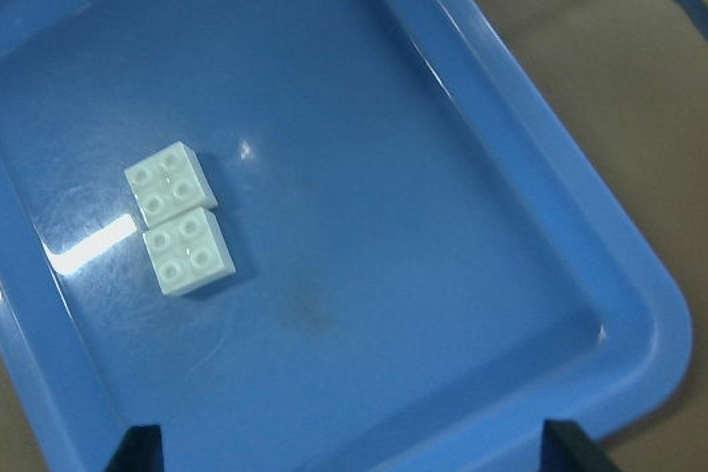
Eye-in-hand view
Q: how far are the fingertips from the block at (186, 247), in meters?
0.150
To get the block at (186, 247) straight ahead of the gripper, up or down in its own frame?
up
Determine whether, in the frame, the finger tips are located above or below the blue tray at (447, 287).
below
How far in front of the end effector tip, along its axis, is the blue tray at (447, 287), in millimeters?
125
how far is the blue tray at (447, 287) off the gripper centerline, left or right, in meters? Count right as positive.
+0.054
